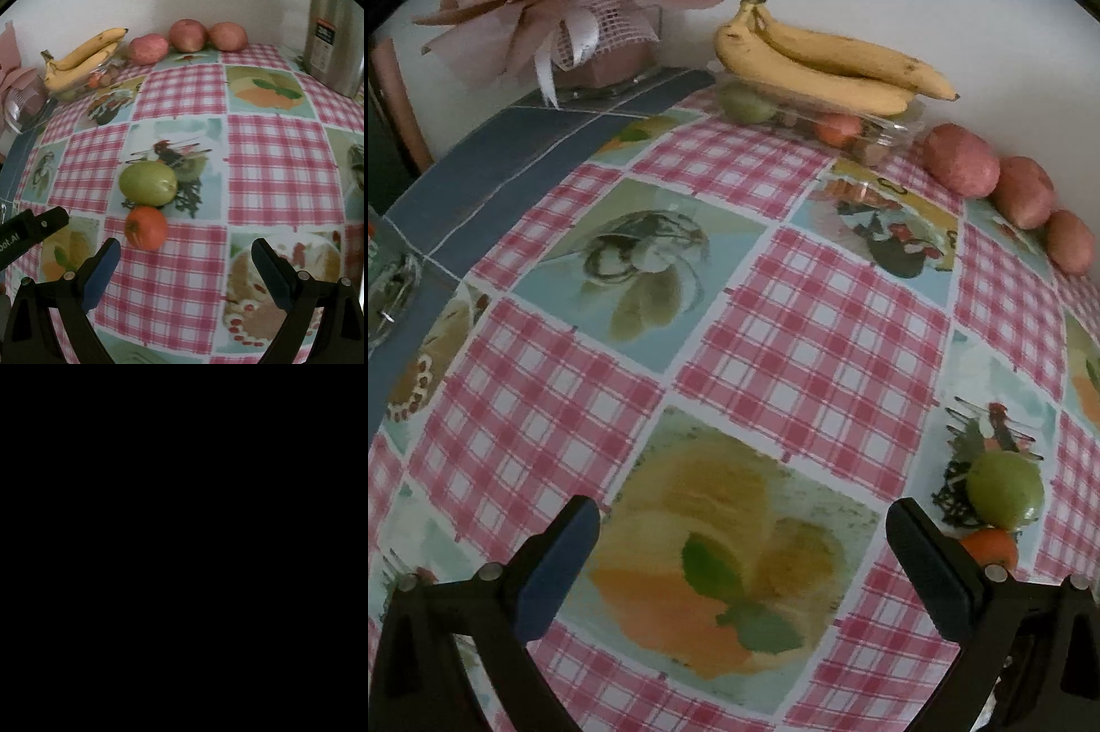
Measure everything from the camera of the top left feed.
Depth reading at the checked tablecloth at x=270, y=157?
152 mm
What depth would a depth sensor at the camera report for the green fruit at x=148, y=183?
134 mm
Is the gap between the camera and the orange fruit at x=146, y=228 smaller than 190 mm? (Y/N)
Y
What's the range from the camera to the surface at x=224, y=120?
181 mm
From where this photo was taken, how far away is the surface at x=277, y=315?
95 mm
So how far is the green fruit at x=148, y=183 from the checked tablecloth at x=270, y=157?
117 mm
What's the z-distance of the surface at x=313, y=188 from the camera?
130 mm
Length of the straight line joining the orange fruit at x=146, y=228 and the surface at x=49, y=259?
174 mm
